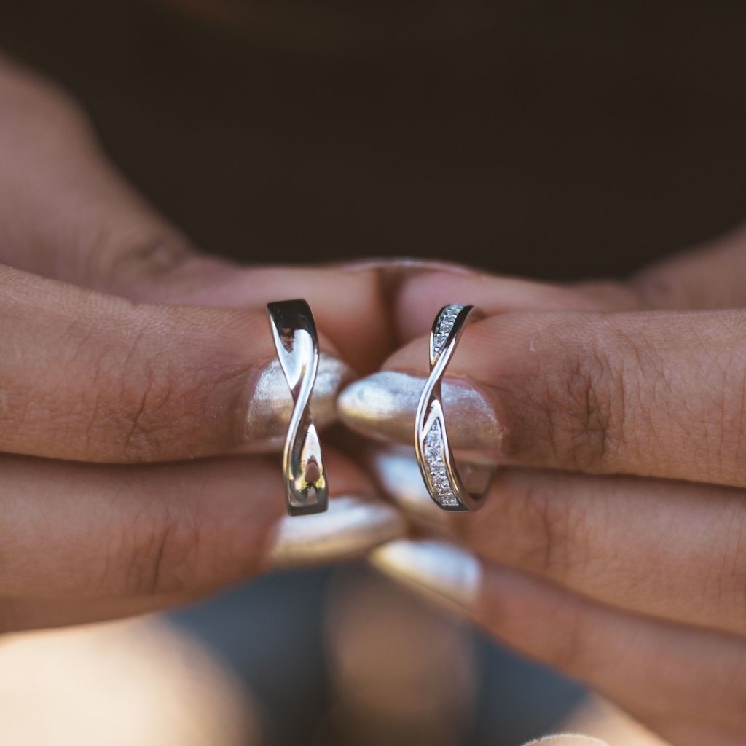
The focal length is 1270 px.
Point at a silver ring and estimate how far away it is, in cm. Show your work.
Position in the image: (301, 420)
Edges: (291, 301), (307, 513)
Apparent size = sqrt((307 - 291)**2 + (513 - 301)**2) = 213 px
True size ~ 2.1 cm
Distance = focal length * true size / apparent size = 1270 * 2.1 / 213 = 12.5 cm
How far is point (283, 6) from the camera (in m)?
0.19
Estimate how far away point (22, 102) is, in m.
0.17
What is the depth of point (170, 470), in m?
0.14
